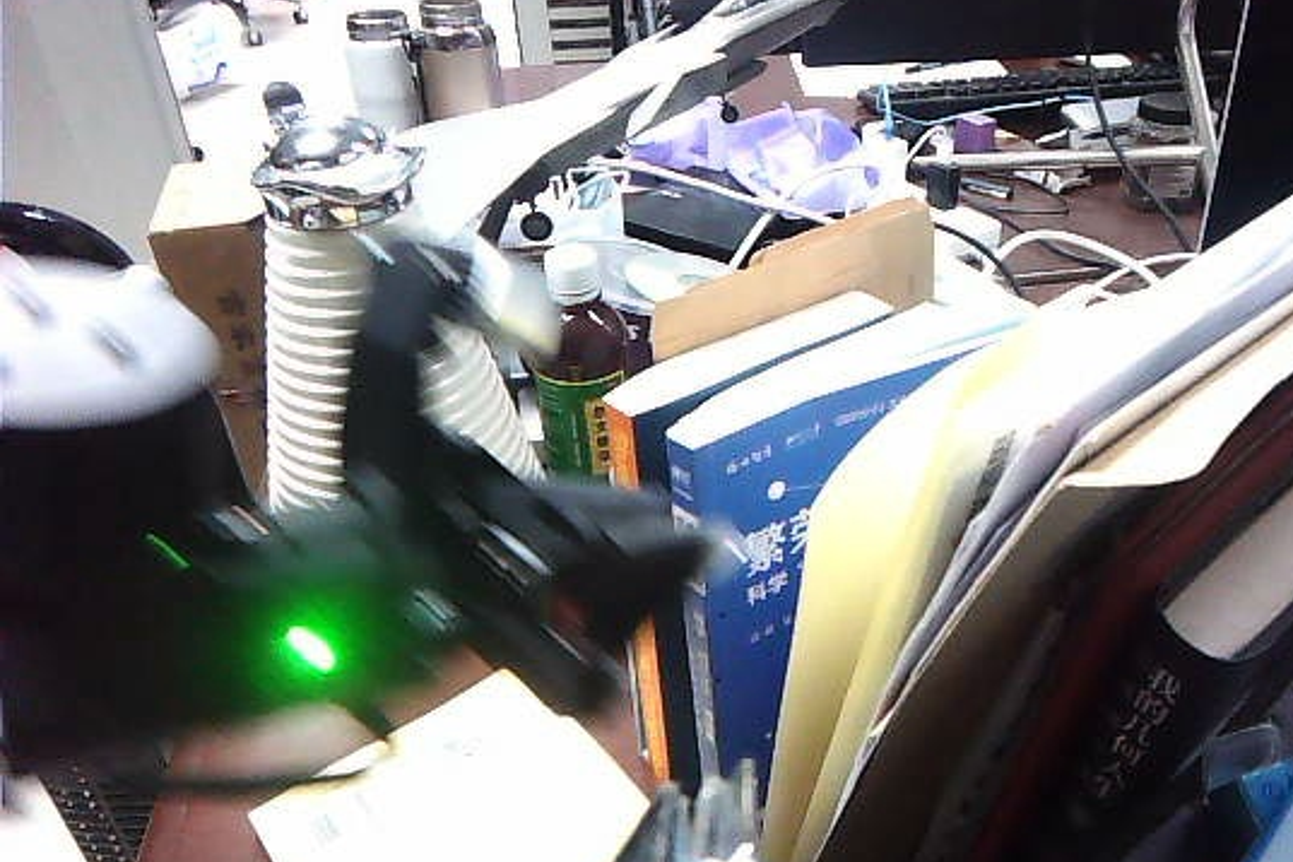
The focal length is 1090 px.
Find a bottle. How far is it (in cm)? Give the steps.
Location: (586, 367)
Endpoints: (553, 356), (622, 363)
Span in the image = sqrt((622 - 553)**2 + (363 - 356)**2) = 69 px
Actual span ~ 4.1 cm
Depth = focal length * actual span / span in the image = 1090 * 4.1 / 69 = 64.8 cm
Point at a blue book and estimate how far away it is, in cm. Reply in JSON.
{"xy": [752, 456], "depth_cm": 38.5}
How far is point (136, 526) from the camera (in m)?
0.22
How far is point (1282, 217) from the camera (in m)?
0.29
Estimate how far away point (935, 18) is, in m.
1.02
